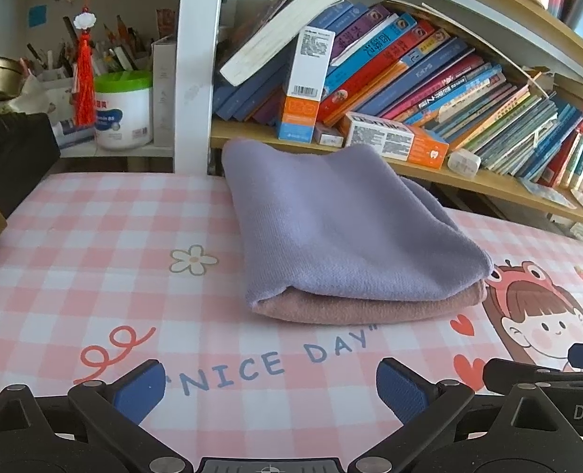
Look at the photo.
What is the distance between the red tassel at 84,80 and pixel 297,78, measured point to point (cm)? Roughly is fine.
=> Approx. 25cm.
Range to the green lid (cm)? Roughly is fine.
=> Approx. 38cm.
Is it the case that the pink checked table mat at 82,245 lies farther from the camera than pixel 453,455? True or false?
=> True.
